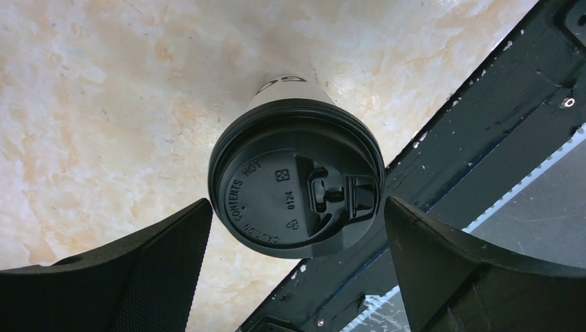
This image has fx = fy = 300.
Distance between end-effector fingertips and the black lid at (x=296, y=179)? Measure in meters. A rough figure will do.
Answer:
About 0.02 meters straight-line.
